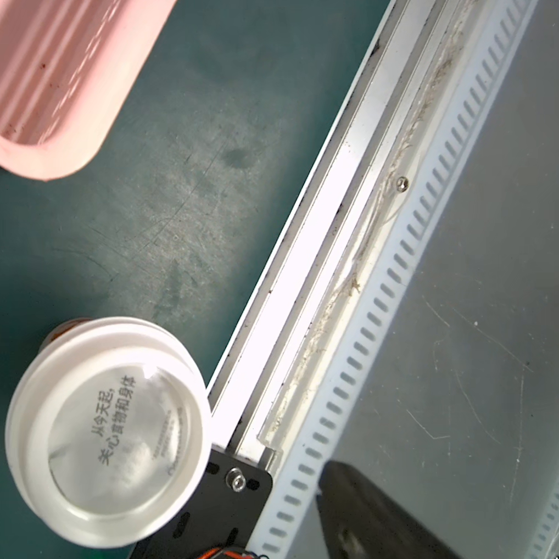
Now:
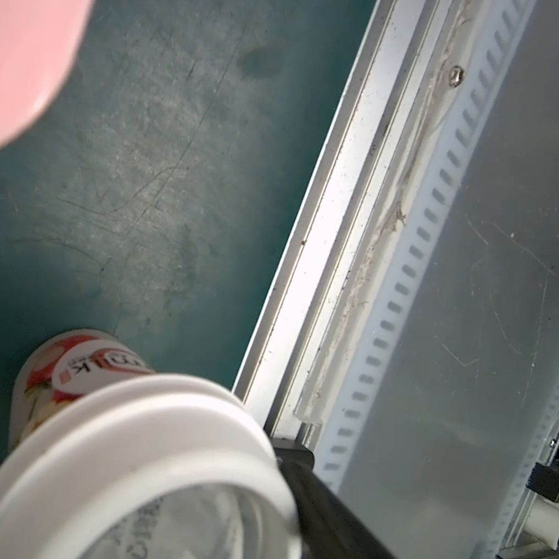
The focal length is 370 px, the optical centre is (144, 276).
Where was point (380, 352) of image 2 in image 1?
[340, 401]
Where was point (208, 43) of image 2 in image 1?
[201, 142]
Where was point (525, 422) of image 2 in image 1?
[517, 524]
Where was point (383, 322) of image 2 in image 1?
[342, 374]
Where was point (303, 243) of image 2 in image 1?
[270, 292]
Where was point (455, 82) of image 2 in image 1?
[402, 188]
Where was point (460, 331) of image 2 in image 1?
[426, 402]
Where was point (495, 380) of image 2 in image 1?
[472, 464]
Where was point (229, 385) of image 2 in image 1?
hidden
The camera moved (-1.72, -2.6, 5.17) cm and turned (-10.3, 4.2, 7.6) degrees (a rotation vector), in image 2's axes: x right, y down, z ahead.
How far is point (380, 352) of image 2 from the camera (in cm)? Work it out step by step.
In image 1: (340, 401)
Lens distortion: small, but non-square pixels can throw off triangulation
Depth by eye ~ 21.4 cm
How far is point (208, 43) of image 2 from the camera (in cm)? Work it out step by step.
In image 1: (201, 142)
Lens distortion: small, but non-square pixels can throw off triangulation
Depth by eye ~ 12.9 cm
